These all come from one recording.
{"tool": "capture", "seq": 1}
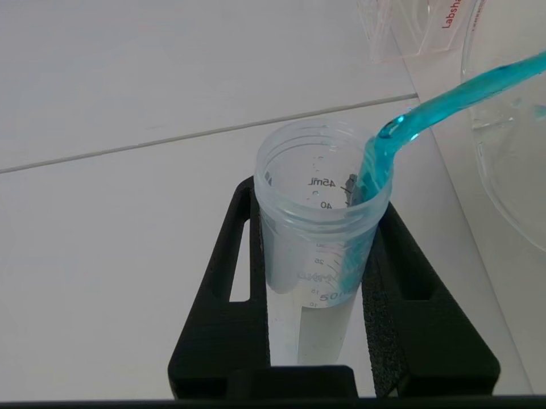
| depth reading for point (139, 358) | 34.4 centimetres |
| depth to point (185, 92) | 44.8 centimetres |
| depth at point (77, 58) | 48.9 centimetres |
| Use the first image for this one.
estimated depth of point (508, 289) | 32.7 centimetres |
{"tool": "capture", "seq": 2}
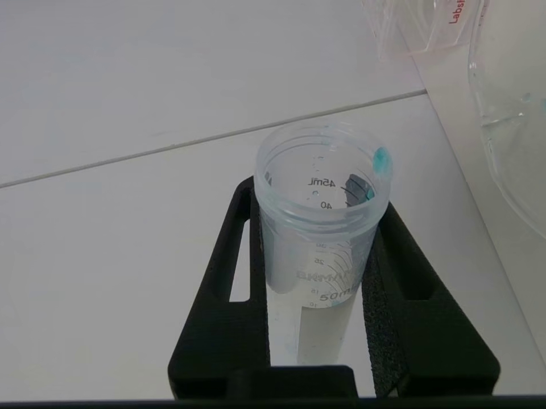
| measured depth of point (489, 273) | 32.0 centimetres |
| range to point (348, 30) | 45.9 centimetres |
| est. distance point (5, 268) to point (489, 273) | 50.1 centimetres |
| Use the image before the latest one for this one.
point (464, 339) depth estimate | 6.8 centimetres |
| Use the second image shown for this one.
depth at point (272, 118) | 42.6 centimetres |
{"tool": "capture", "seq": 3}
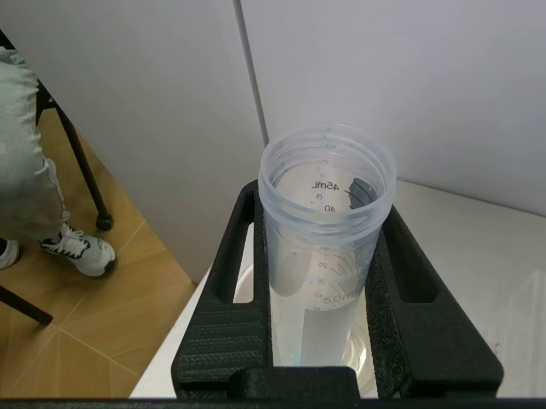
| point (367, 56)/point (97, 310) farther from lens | point (97, 310) |
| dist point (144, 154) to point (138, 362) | 76.6 centimetres |
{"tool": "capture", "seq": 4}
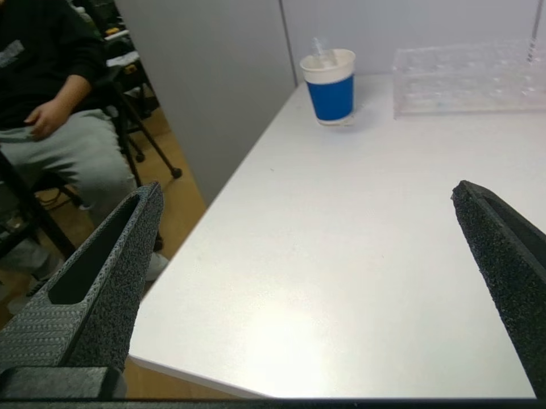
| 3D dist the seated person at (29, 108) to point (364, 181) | 128.4 centimetres |
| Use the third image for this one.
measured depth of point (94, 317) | 120.1 centimetres |
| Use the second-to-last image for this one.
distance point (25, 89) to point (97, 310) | 70.1 centimetres |
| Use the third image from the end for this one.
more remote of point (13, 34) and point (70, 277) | point (13, 34) |
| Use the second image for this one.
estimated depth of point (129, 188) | 42.5 centimetres |
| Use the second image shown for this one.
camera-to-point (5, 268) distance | 41.4 centimetres |
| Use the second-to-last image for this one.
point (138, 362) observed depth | 108.8 centimetres |
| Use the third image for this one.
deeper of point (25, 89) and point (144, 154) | point (25, 89) |
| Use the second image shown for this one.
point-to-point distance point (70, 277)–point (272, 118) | 28.2 centimetres |
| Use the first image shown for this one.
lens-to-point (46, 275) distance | 38.7 centimetres |
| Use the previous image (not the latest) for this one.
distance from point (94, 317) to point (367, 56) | 124.2 centimetres |
